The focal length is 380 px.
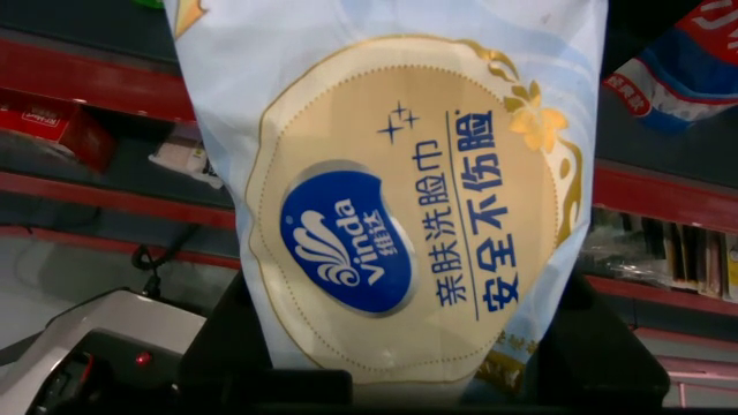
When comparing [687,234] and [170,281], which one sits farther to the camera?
[170,281]

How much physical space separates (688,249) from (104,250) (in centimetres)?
142.4

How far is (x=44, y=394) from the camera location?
0.817m

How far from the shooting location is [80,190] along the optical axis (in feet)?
2.152

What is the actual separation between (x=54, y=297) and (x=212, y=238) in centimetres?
44.7

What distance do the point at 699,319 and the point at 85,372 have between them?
1.699 metres

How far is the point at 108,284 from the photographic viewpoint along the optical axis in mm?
1041

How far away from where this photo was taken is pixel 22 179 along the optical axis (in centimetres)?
64.3

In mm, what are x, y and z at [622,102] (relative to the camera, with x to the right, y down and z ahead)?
(228, -96, 340)

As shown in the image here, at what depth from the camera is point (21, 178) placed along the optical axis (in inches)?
25.23

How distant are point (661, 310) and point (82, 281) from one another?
1.710 metres

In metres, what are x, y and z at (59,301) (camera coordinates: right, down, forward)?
(-0.838, 0.253, 1.026)

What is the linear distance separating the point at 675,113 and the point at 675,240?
2.023 ft

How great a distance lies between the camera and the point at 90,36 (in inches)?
10.44

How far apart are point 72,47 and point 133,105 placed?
50 millimetres

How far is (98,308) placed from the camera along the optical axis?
0.850m

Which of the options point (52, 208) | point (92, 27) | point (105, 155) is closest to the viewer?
point (92, 27)

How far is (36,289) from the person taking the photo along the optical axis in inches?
40.29

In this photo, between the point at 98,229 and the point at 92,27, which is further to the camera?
the point at 98,229

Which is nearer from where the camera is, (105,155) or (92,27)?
(92,27)

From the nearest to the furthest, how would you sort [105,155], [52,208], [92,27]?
1. [92,27]
2. [105,155]
3. [52,208]

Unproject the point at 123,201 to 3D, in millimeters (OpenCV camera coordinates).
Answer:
(-437, -13, 676)

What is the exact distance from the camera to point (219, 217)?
692mm
